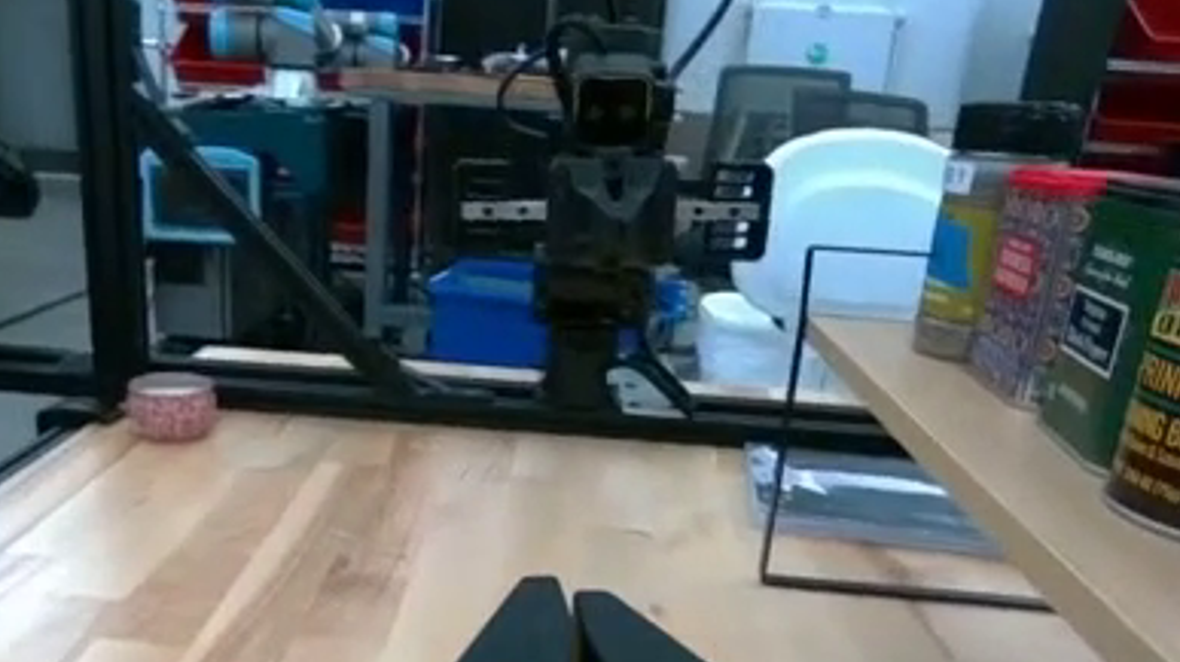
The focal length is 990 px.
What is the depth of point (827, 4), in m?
3.69
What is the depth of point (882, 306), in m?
0.53
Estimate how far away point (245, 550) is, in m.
0.55
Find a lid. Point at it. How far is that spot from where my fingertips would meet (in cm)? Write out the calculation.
Where the fingertips would meet: at (575, 628), depth: about 10.9 cm
Lid: at (1032, 129), depth: about 38.2 cm
Forward = object depth - fingertip depth = 38.2 - 10.9 = 27.3 cm
Right of the fingertips: about 20.4 cm
Down from the fingertips: about -14.7 cm
Straight-line distance = sqrt(forward^2 + right^2 + down^2) = sqrt(27.3^2 + 20.4^2 + (-14.7)^2) = 37.1 cm
